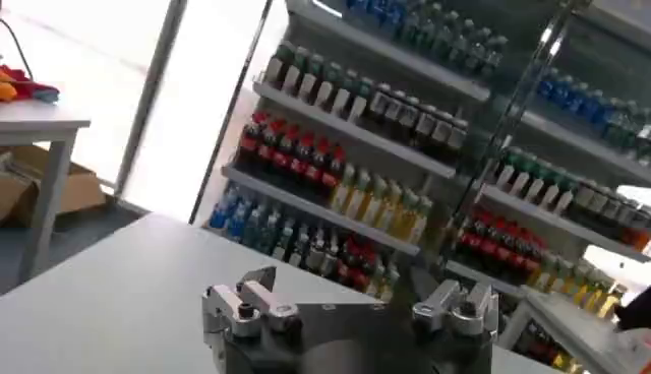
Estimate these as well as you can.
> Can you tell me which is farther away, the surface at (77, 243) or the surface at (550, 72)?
My answer is the surface at (77, 243).
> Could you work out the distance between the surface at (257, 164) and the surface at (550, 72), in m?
Best guess: 1.29 metres.
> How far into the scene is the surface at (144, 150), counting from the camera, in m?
The depth is 2.00 metres.
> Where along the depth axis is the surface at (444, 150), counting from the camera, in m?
Around 1.44 metres.
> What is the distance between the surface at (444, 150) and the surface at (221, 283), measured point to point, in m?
Close to 1.20 metres.
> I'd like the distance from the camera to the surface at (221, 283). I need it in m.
Roughly 0.50 metres.
